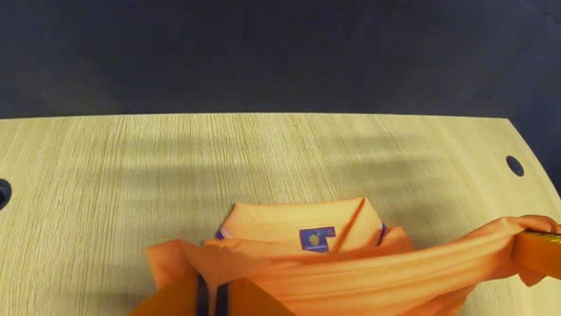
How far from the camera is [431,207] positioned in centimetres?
37.9

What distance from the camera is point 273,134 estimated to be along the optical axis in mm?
413

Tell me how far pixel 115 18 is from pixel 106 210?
22.9 centimetres

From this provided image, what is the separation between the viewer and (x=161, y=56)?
29.2 cm

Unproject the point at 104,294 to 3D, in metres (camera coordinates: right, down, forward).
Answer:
(-0.154, 0.148, 0.221)

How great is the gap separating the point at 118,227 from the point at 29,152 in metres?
0.19

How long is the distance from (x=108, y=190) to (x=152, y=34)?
0.657 ft

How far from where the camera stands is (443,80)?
0.42m

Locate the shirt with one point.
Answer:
(326, 277)

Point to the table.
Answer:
(60, 216)

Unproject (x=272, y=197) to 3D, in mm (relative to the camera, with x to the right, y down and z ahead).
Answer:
(-8, 50, 343)

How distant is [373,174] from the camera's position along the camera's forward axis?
0.40m

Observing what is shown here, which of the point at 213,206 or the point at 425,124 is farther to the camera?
the point at 425,124

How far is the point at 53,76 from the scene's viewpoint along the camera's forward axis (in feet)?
0.89

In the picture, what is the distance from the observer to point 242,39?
295mm

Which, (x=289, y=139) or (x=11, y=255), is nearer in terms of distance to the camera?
(x=11, y=255)

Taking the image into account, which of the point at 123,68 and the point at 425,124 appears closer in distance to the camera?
the point at 123,68

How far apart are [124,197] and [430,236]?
37.3 cm

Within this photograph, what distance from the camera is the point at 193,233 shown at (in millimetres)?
290
